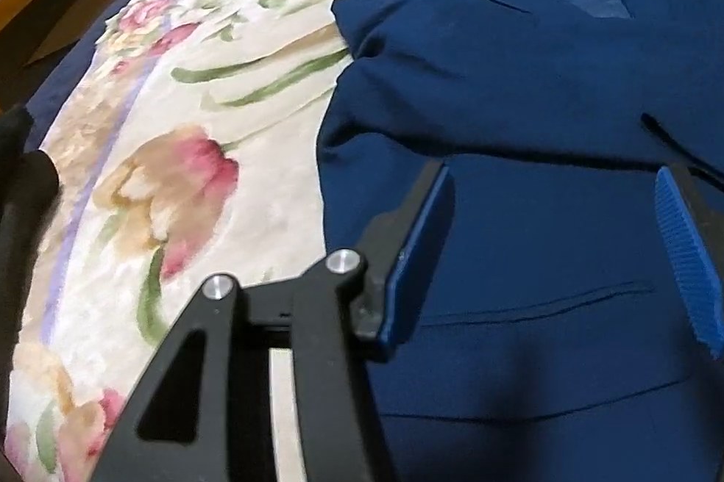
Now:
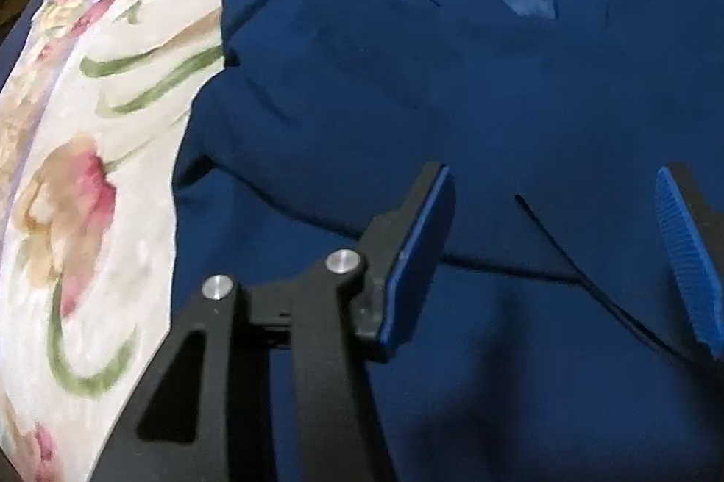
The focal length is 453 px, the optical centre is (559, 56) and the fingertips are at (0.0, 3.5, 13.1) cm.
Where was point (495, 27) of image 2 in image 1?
[589, 26]
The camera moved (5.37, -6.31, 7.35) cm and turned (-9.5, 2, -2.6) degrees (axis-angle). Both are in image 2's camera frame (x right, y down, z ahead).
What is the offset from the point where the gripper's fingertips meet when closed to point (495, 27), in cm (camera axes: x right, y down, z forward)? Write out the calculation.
In image 1: (589, 26)
Lens distortion: small
With the camera's turn undone = (589, 26) rotated by (9.5, -2, 2.6) degrees = (577, -50)
Disparity in x = 577 - 495 = 82 px
Pixels from centre = 577 - 559 = 18 px
Depth = (focal length × move right - pixels from centre × move ahead) / disparity = (453 × 5.37 - 18 × 7.35) / 82 = (2432.61 - 132.3) / 82 = 2300.31 / 82 = 28.1 cm
Right of the camera = (x - centre x) × depth / focal length = (495 - 559) × 28.1 / 453 = -4.0 cm
Down from the camera = (y - centre y) × depth / focal length = (27 - 56) × 28.1 / 453 = -1.8 cm
Offset = (right, down, depth) - fingertips = (-4.0, -1.8, 28.1) - (0.0, 3.5, 13.1) = (-4.0, -5.3, 15.0) cm
Between the fingers? no
